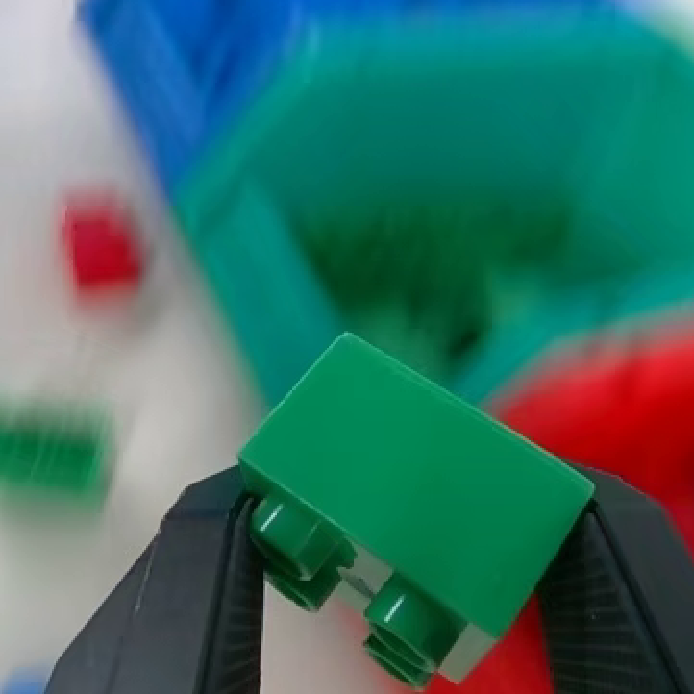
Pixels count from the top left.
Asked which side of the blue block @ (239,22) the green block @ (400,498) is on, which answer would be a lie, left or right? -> Left
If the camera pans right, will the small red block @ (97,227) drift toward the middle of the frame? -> No
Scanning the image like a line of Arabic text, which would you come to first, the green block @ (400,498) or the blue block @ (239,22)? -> The green block
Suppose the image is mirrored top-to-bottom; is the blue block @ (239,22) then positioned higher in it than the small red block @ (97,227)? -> No
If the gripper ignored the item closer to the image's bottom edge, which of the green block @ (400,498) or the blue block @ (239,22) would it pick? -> The blue block
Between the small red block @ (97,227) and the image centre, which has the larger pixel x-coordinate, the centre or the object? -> The centre
